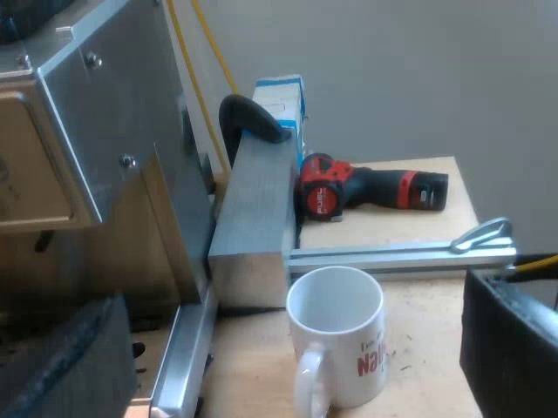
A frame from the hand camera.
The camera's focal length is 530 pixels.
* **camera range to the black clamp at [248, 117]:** 77 cm.
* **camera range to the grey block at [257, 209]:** 60 cm.
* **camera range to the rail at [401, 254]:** 58 cm.
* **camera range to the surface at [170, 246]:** 49 cm.
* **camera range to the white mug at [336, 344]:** 41 cm.
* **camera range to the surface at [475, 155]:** 140 cm.
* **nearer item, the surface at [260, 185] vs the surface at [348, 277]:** The surface at [348, 277].
